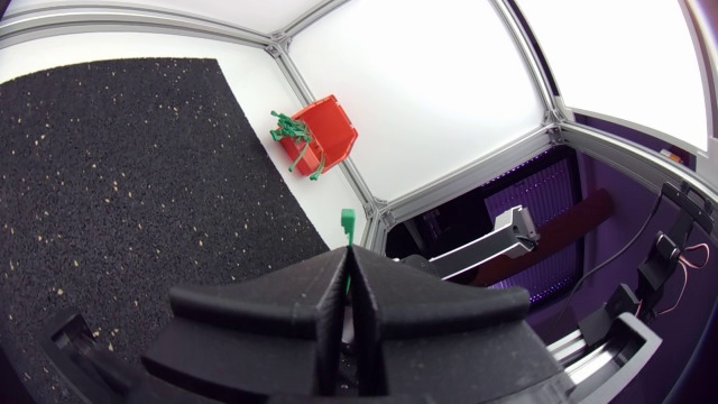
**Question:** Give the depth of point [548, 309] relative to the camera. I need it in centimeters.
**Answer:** 230.2 cm.

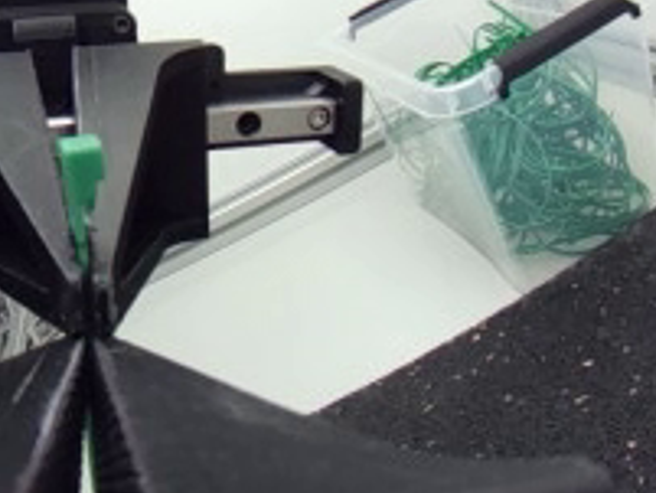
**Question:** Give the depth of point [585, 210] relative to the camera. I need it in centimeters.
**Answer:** 51.2 cm.

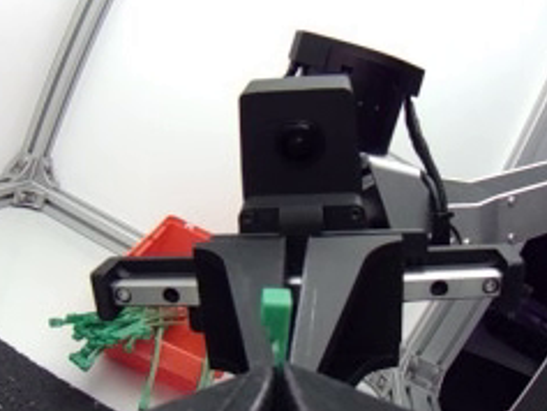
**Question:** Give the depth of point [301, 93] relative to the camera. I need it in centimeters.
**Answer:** 19.0 cm.

